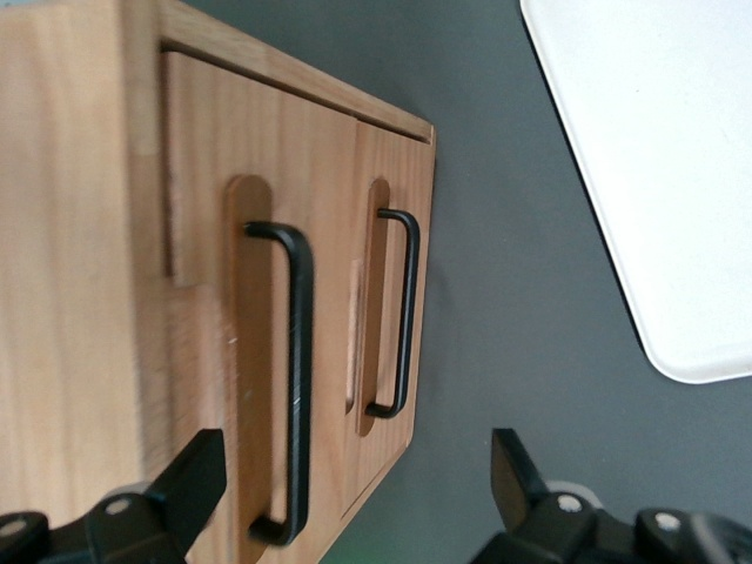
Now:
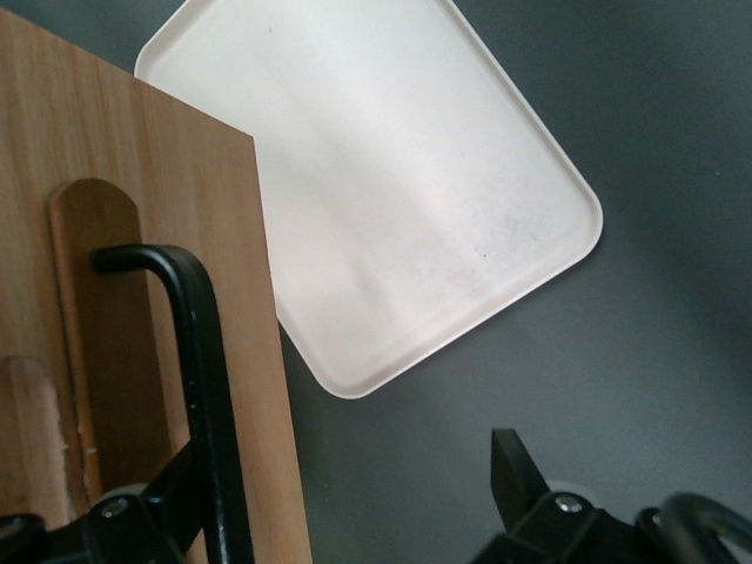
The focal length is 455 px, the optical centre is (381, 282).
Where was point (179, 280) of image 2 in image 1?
moved
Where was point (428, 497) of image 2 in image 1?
[727, 493]
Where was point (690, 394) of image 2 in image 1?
out of view
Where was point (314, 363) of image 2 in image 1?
[642, 337]
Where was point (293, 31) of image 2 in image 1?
out of view
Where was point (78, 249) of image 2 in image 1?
moved
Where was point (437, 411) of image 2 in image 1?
out of view
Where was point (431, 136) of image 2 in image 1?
out of view
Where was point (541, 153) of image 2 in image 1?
out of view
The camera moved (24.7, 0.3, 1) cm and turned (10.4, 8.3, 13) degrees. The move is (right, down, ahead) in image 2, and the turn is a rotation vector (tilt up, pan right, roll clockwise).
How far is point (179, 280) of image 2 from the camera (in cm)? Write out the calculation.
Match in image 1: it moved, so can't triangulate
Depth ≈ 12.5 cm
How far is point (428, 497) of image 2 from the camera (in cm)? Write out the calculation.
Match in image 1: (727, 493)
Lens distortion: small
With the camera's turn undone = (727, 493) rotated by (-10.4, -8.3, -13) degrees = (702, 495)
Shift in x = 702 − 428 = 274 px
Pixels from centre = 702 − 381 = 321 px
Depth = (focal length × move right − pixels from centre × move ahead) ÷ shift = (455 × 24.7 − 321 × 1) ÷ 274 = (11238.5 − 321) ÷ 274 = 10917.5 ÷ 274 = 39.8 cm
